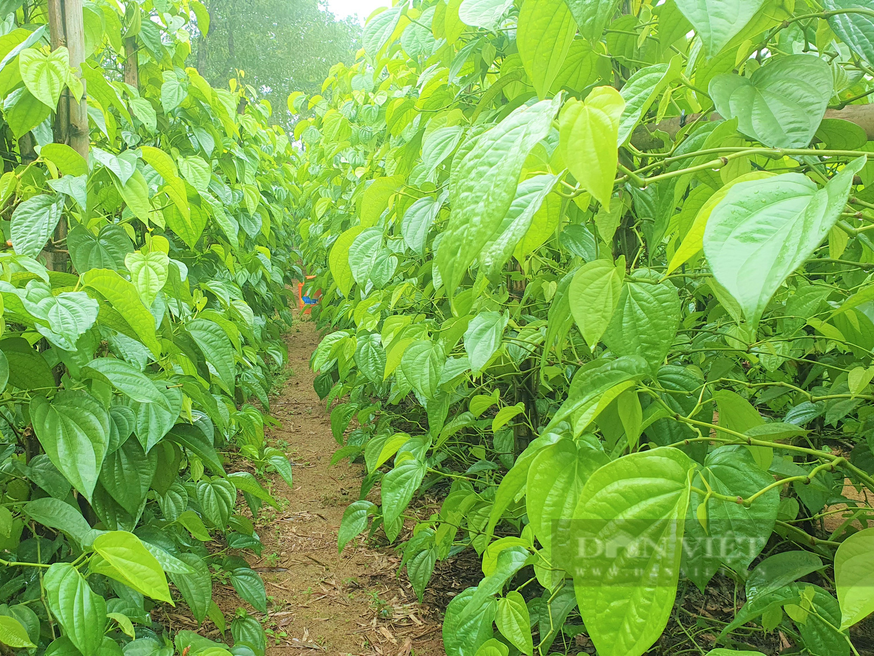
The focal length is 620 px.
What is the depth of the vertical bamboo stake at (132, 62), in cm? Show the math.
Opposite edges: (130, 36), (132, 86)
Real span ≈ 18.7 cm
Span in the image = √((132 - 130)² + (86 - 36)²) = 50 px
Depth = focal length × real span / span in the image = 620 × 18.7 / 50 = 231.9 cm
